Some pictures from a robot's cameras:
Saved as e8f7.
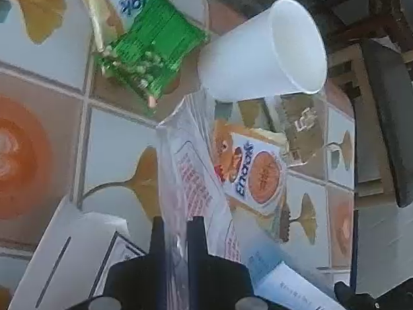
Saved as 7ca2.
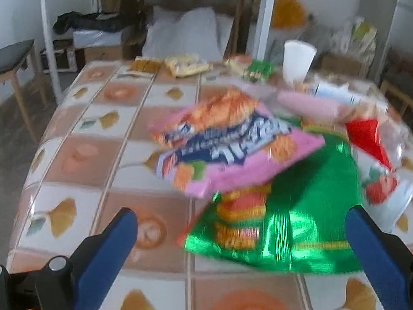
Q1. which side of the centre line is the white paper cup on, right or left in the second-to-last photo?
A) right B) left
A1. A)

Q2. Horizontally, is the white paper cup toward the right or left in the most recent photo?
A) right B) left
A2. A)

